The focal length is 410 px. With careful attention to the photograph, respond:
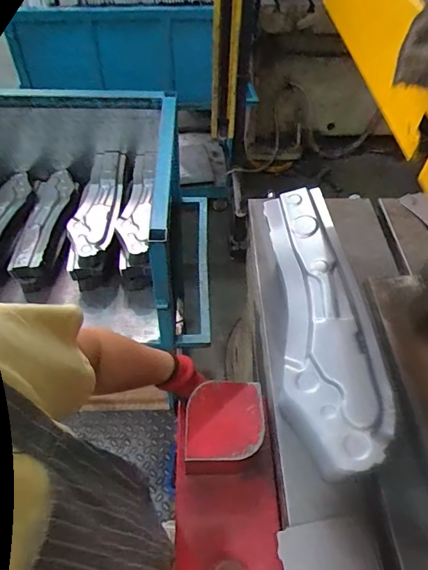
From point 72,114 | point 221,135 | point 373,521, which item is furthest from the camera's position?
point 72,114

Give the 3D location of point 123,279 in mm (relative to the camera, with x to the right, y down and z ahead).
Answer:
(-277, -16, 1268)

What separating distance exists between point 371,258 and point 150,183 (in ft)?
2.614

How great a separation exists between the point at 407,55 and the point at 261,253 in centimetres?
67.1

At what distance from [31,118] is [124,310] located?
734 mm

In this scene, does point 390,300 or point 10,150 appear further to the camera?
point 10,150

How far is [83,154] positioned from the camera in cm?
148.0

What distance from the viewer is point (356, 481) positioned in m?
0.607

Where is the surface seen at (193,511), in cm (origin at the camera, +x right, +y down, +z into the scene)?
(-3.1, 34.5, 63.1)

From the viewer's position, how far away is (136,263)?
3.943 ft

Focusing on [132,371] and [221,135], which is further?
[221,135]

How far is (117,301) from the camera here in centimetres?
132.5

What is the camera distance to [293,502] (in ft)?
1.943

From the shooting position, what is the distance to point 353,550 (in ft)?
1.840

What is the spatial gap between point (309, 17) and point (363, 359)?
248.8 cm

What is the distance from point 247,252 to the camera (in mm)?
1037

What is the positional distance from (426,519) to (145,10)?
2152mm

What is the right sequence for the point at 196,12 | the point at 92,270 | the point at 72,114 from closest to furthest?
the point at 92,270
the point at 72,114
the point at 196,12

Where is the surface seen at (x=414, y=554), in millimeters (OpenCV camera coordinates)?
(267, 359, 551)

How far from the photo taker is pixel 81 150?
4.843ft

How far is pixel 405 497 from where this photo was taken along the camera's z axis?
23.13 inches

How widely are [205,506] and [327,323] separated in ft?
1.103

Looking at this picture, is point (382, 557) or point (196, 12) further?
point (196, 12)
